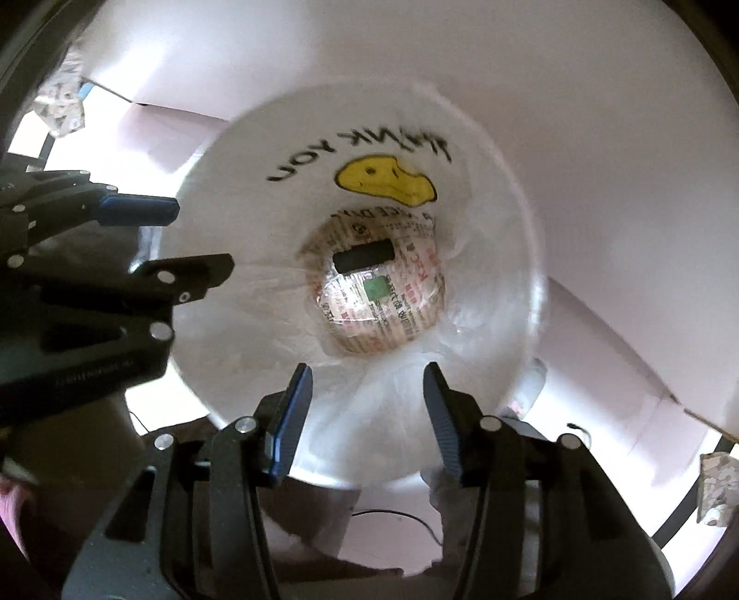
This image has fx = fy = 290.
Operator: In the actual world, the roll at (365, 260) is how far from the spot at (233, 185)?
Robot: ~22.9 centimeters.
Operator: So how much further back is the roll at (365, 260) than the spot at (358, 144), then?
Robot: ~18.9 centimeters.
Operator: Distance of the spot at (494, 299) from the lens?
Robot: ~16.1 centimeters.
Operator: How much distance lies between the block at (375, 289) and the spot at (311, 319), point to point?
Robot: ~10.1 centimeters.
